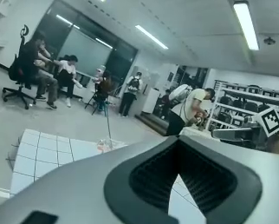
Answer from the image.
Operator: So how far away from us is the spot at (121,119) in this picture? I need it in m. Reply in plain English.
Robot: The range from the camera to the spot at (121,119) is 4.09 metres.
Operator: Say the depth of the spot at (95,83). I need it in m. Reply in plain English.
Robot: The distance between the lens and the spot at (95,83) is 3.72 metres.
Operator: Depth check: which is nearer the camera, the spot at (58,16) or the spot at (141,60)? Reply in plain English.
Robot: In the comparison between the spot at (58,16) and the spot at (141,60), the closer to the camera is the spot at (58,16).
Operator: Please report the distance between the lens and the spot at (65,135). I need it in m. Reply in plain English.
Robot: The range from the camera to the spot at (65,135) is 2.00 metres.
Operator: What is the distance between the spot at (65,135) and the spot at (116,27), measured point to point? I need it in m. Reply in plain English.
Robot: The real-world distance between the spot at (65,135) and the spot at (116,27) is approximately 3.79 metres.
